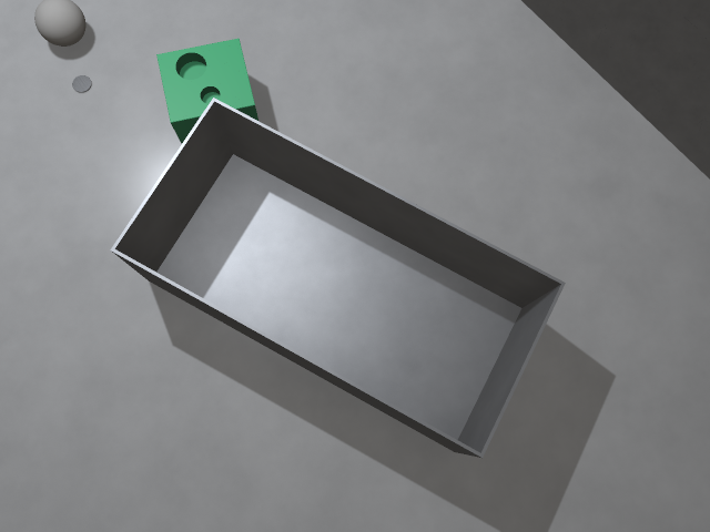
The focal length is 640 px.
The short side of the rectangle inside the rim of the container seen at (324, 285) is 18 cm.
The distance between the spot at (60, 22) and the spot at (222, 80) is 22 cm.
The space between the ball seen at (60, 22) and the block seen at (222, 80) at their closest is 12 cm.
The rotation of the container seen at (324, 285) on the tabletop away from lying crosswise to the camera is 29 deg.
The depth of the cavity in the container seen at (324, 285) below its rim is 13 cm.
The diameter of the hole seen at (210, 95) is 2 cm.
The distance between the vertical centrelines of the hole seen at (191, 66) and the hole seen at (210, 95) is 4 cm.
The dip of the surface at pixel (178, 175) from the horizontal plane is 90 deg.
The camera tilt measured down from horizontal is 76 deg.
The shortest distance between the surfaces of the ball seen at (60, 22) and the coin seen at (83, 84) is 4 cm.
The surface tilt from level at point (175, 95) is 0 deg.
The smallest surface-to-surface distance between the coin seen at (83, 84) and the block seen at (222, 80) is 10 cm.
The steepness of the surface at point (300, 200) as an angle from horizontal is 0 deg.
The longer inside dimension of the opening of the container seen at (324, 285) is 39 cm.
